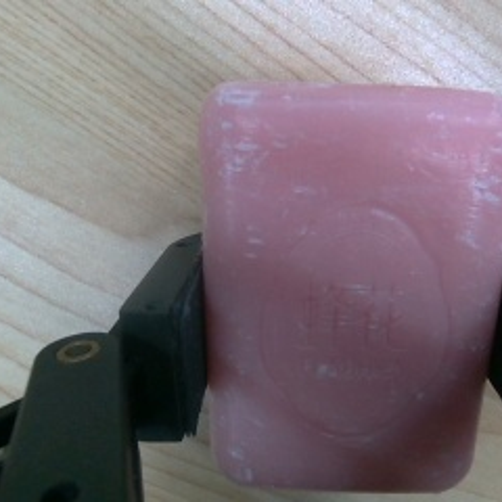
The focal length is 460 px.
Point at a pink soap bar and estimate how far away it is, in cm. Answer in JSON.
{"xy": [360, 174], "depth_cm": 6.1}
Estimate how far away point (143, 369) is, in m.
0.065
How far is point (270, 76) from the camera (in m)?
0.091
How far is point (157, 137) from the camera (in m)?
0.095
